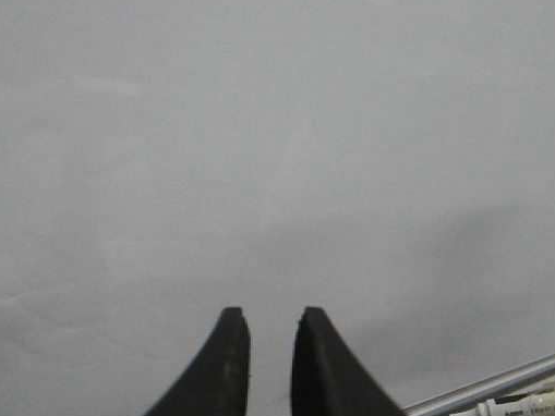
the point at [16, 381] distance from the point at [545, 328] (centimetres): 47
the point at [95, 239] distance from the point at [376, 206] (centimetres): 16
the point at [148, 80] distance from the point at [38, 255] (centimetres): 8
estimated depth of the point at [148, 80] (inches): 8
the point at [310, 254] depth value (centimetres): 30
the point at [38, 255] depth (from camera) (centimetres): 22
